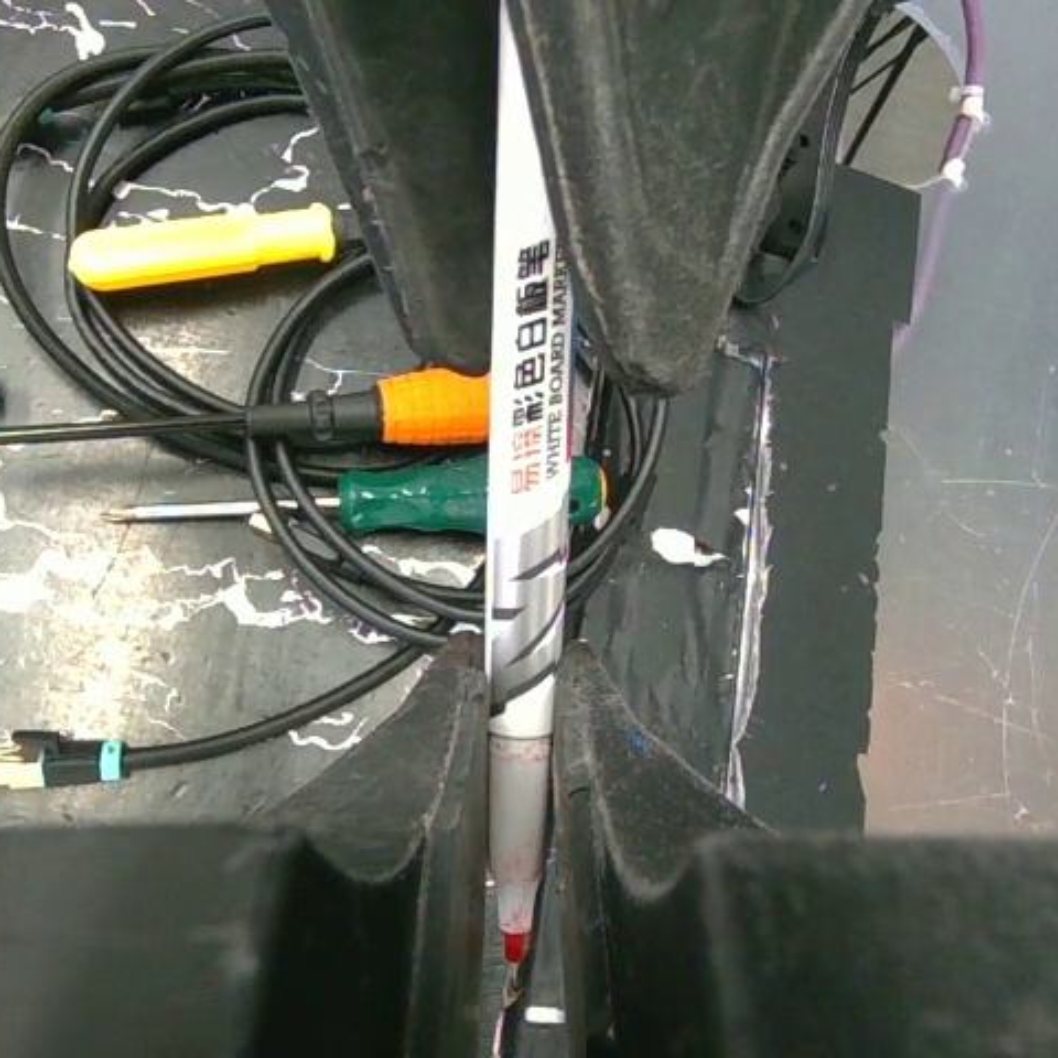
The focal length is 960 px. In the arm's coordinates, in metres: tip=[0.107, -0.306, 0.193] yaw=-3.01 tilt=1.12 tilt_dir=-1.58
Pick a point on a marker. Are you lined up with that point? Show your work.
Marker: at (523, 552)
Going straight down, the gripper lands at: (380, 704)
Error right in the image: about -0.009 m (measured parallel to the ground, though from here the point appears right of the landing spot)
Error up in the image: about 0.008 m
Image right, in the arm's axes = (cos(yaw), sin(yaw)) = (cos(-3.01), sin(-3.01)) = (-0.991, -0.131)
Image up, in the arm's axes = (-sin(yaw), cos(yaw)) = (0.131, -0.991)
Move = error right * image right + error up * image up = -0.009 * (-0.991, -0.131) + 0.008 * (0.131, -0.991) = (0.010, -0.007) m
Target = tip + move = (0.107, -0.306) + (0.010, -0.007) = (0.117, -0.313) m
Length of the move = sqrt(0.010^2 + (-0.007)^2) = 0.012 m
Lined up (within 0.02 m)? 0.012 < 0.02, so yes
